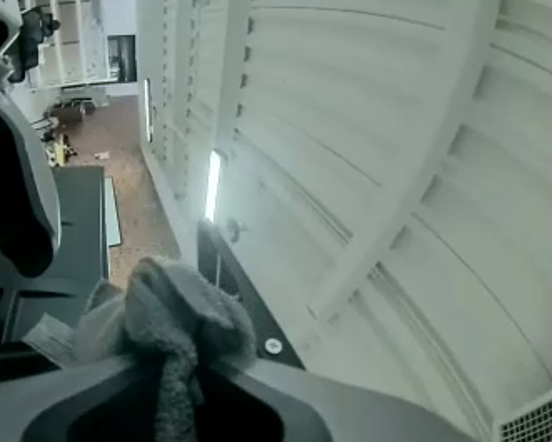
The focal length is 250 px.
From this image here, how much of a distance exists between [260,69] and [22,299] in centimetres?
216.9

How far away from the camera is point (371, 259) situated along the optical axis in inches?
51.03

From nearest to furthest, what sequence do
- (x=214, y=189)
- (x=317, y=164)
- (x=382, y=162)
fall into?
(x=382, y=162) → (x=317, y=164) → (x=214, y=189)

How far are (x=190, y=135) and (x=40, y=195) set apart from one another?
12.323ft

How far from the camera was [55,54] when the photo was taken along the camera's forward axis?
106.62 inches

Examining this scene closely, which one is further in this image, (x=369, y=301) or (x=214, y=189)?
(x=214, y=189)

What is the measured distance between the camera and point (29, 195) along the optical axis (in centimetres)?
7.6

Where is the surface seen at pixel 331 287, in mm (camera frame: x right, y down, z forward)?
(319, 371, 1461)

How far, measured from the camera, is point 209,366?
0.084 m

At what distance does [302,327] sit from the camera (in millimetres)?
1892

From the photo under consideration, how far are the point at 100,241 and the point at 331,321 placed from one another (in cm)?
161.2

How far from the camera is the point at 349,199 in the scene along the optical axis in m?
1.481

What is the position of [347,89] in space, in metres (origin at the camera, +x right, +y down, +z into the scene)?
(0.418, -0.697, 1.334)

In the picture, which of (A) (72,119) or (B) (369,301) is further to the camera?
(A) (72,119)

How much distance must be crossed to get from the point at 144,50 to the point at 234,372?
537.5 cm

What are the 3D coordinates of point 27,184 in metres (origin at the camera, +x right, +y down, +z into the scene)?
(-0.111, -0.018, 0.077)

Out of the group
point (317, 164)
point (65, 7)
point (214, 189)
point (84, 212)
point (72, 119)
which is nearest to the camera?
point (84, 212)

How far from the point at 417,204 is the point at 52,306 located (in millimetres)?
1275

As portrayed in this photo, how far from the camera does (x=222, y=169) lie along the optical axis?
181.1 cm

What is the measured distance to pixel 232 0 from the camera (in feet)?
5.423

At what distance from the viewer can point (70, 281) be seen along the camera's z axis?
0.749 feet

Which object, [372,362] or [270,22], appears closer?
[372,362]

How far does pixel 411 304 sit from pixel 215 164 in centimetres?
149.2
